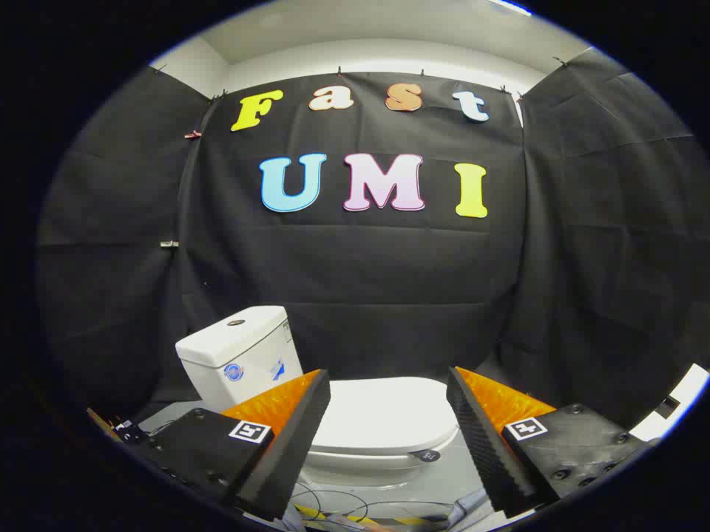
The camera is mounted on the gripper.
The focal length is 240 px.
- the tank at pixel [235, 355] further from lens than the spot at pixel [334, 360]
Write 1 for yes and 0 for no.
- 0
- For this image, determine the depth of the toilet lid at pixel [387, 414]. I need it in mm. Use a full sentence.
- The camera sees the toilet lid at pixel [387, 414] at a depth of 468 millimeters.
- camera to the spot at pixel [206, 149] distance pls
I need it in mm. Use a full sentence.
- The spot at pixel [206, 149] lies at roughly 1002 millimeters from the camera.
